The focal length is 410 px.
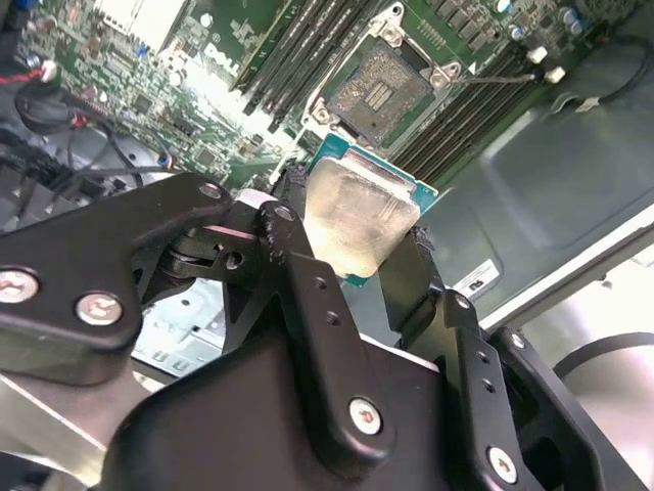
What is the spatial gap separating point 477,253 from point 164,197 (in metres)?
0.215

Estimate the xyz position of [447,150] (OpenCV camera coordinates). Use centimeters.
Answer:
(9.4, -7.1, 31.1)

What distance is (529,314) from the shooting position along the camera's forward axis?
207 mm

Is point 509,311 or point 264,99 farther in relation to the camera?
point 264,99

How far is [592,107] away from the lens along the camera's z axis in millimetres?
249

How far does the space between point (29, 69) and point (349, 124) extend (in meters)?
0.230

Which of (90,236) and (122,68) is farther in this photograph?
(122,68)

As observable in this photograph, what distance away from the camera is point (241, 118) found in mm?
302

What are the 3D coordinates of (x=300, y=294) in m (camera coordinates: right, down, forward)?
(-0.005, 0.010, 0.081)

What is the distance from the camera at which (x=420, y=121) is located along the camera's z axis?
0.299 metres

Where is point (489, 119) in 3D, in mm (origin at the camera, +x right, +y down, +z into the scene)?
(121, -92, 297)

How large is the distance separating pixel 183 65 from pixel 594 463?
30.3cm

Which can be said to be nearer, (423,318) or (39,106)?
(423,318)

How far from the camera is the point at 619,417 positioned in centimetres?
29.0

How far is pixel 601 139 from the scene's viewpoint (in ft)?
0.756

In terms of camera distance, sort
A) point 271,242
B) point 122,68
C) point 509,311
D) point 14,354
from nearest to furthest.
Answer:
point 14,354 → point 271,242 → point 509,311 → point 122,68

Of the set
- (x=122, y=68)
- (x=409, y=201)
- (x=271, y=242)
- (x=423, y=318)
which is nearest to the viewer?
(x=271, y=242)

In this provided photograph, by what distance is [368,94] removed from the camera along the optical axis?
287 mm

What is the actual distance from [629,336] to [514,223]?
174mm

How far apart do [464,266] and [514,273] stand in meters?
0.041

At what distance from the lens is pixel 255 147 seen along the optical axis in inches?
12.33

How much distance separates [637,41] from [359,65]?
0.167 metres

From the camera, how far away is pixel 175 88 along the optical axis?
0.290 meters
